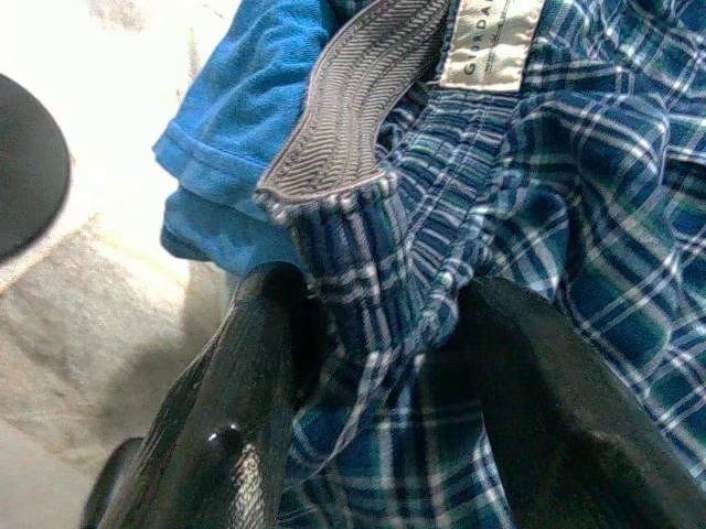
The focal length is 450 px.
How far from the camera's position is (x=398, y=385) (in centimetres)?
8.5

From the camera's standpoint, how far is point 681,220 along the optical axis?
115 mm

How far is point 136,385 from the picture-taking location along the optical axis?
0.61 metres

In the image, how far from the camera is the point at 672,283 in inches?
3.49

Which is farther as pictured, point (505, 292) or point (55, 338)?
point (55, 338)

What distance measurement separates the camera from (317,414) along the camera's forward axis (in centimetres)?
8.1

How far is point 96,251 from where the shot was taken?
0.61 meters

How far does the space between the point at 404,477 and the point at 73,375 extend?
24.91 inches

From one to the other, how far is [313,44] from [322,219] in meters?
0.09

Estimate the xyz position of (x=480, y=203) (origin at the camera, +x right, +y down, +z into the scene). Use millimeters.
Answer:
(29, -14, 103)

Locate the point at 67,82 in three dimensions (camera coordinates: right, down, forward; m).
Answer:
(-0.411, -0.263, 0.637)

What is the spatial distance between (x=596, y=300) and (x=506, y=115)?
0.05 metres

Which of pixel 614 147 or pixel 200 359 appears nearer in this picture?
pixel 200 359

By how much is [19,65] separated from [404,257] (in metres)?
0.77

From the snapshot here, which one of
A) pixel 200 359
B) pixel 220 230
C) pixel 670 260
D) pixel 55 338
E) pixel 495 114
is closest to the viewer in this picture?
pixel 200 359

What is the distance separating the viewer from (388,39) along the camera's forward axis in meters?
0.12

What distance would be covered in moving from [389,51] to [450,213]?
53 millimetres

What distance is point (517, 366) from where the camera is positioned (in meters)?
0.07

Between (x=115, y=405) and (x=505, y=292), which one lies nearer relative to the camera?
(x=505, y=292)

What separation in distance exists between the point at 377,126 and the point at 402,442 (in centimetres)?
7.3

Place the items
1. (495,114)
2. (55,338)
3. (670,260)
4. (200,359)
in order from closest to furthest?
1. (200,359)
2. (670,260)
3. (495,114)
4. (55,338)

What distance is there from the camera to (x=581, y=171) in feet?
0.32

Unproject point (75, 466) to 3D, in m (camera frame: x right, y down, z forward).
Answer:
(-0.358, 0.258, 0.572)
